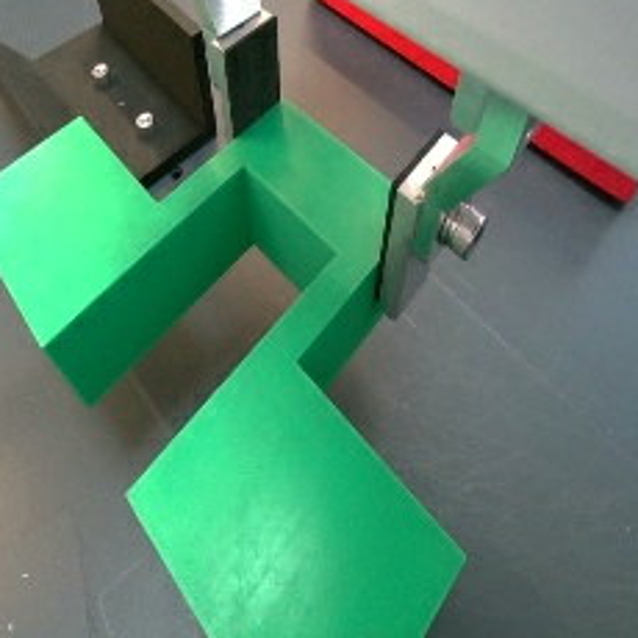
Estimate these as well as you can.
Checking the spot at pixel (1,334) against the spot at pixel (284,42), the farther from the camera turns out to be the spot at pixel (284,42).
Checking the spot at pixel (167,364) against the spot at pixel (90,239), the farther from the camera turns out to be the spot at pixel (167,364).
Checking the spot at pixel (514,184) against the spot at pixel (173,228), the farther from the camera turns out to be the spot at pixel (514,184).
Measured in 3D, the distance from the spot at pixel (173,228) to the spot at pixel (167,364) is 61 millimetres.
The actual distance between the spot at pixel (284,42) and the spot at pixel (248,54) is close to 161 millimetres.
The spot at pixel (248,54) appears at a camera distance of 144 millimetres.
